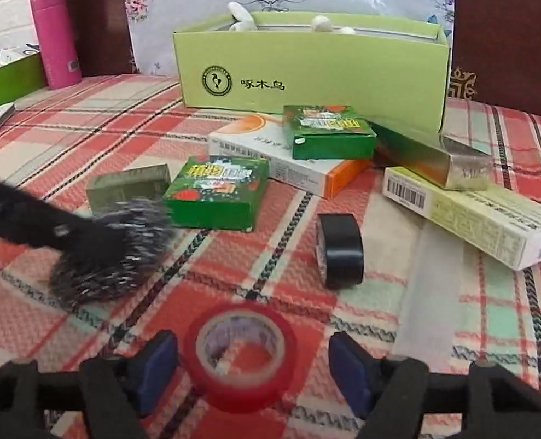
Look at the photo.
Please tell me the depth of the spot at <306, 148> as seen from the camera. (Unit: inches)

11.2 inches

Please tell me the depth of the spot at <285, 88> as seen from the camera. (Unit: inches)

15.4 inches

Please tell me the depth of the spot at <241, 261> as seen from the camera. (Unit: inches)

9.1 inches

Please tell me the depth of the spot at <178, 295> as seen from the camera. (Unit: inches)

8.2 inches

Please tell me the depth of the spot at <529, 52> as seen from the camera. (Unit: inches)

15.9 inches

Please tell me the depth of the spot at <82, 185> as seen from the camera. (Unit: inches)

12.5 inches

